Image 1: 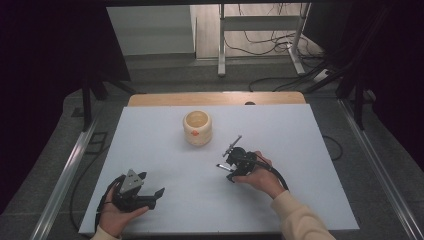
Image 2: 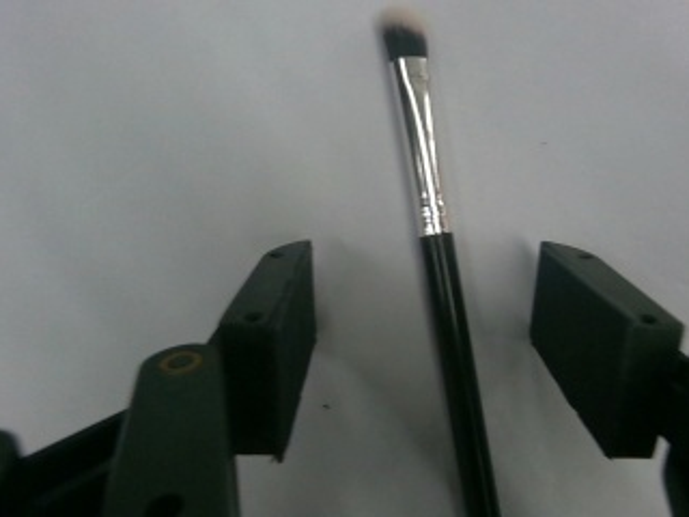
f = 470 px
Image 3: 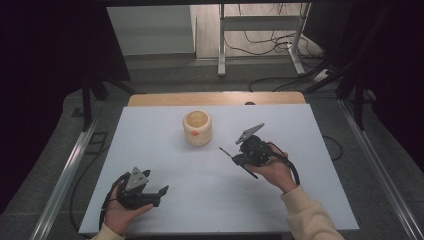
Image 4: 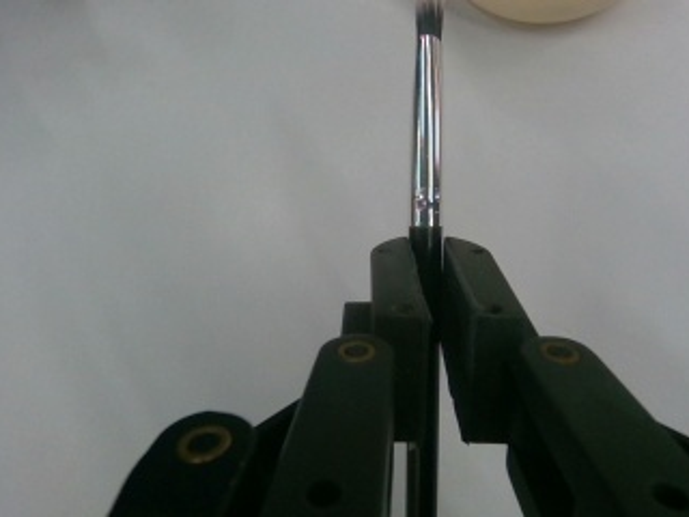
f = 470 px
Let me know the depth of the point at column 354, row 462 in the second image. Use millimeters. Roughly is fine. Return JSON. {"answer_mm": 108}
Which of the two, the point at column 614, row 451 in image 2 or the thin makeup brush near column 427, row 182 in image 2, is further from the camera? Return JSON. {"answer": "thin makeup brush near column 427, row 182 in image 2"}
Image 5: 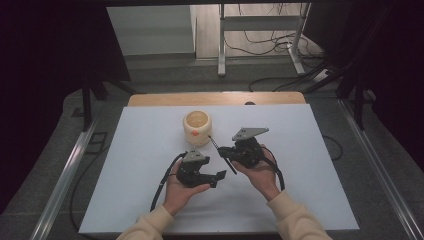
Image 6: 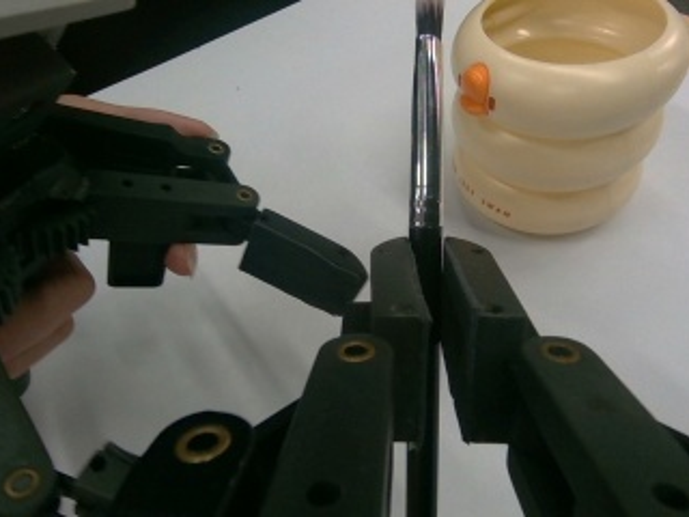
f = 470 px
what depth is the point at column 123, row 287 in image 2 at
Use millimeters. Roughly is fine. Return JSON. {"answer_mm": 114}
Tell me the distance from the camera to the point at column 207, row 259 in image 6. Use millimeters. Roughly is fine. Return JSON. {"answer_mm": 285}
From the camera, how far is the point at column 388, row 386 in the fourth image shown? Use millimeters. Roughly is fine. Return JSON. {"answer_mm": 63}
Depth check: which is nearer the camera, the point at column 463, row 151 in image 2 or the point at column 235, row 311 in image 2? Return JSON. {"answer": "point at column 235, row 311 in image 2"}
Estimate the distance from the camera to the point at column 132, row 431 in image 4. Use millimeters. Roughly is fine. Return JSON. {"answer_mm": 186}
